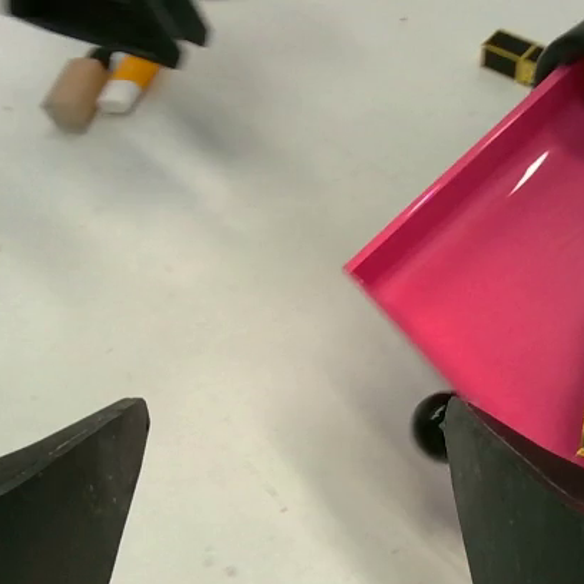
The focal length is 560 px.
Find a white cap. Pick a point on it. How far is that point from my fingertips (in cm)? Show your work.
Where the fingertips would meet: pixel (295, 414), depth ≈ 14.9 cm
White cap: pixel (120, 93), depth ≈ 53.5 cm
Forward = object depth - fingertip depth = 53.5 - 14.9 = 38.6 cm
Right of the fingertips ≈ -18.5 cm
Down from the fingertips ≈ -26.5 cm
Straight-line distance = √(forward² + right² + down²) = √(38.6² + (-18.5)² + (-26.5)²) = 50.3 cm
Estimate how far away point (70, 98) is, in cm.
52.6
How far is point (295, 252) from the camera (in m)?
0.435
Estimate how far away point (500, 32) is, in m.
0.465
